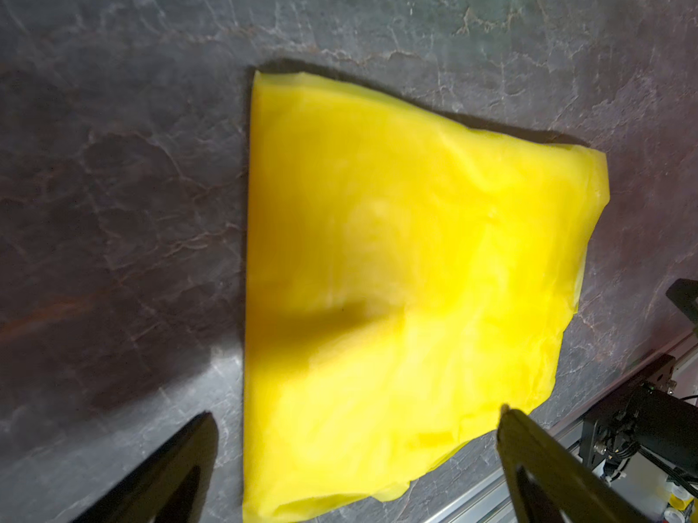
the yellow garment at pixel <420, 225> left/right of gripper = right
the yellow garment at pixel <420, 225> along-axis offset from the gripper tips = 0.065 metres
required vertical end effector shift to the yellow garment at pixel <420, 225>, wrist frame = up 0.040 metres
